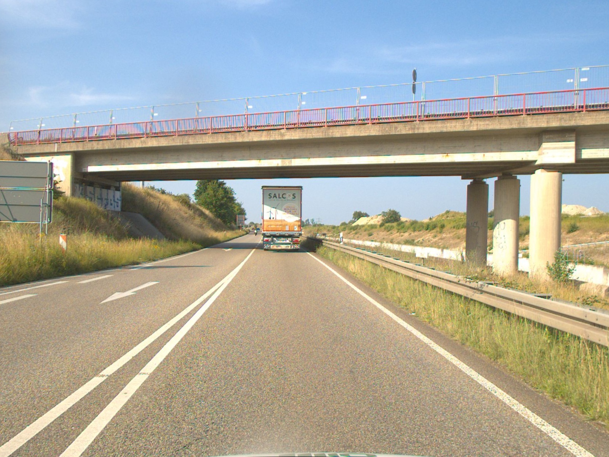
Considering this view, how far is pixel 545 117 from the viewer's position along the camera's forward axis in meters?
26.8

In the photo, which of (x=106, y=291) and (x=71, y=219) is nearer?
(x=106, y=291)

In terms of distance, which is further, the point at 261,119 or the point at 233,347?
the point at 261,119

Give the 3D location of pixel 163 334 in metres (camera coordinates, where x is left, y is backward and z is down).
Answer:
(2.01, -8.78, 1.45)

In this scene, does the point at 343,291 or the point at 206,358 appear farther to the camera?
the point at 343,291

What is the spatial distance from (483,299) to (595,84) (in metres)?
21.4

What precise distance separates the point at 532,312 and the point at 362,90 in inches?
1010

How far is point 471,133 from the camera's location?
98.3 feet

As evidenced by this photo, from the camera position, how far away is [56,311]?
11.0 meters

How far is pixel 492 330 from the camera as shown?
8.22 meters

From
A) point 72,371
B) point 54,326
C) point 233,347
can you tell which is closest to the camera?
point 72,371

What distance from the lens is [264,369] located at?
6.81 meters

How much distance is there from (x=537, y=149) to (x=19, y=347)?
26389 millimetres

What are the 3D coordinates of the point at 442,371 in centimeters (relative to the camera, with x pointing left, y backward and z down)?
(-151, -676, 149)

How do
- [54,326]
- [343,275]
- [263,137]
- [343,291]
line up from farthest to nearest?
[263,137]
[343,275]
[343,291]
[54,326]

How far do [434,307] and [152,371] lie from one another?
18.2ft

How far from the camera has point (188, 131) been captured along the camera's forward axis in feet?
121

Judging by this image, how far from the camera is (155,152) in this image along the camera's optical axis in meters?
39.6

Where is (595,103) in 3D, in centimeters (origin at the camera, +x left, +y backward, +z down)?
(-1270, -2698, -521)

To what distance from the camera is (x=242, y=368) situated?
22.2 ft

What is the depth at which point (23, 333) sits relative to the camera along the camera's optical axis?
8.73m

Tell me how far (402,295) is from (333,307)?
176 cm

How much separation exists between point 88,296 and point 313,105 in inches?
873
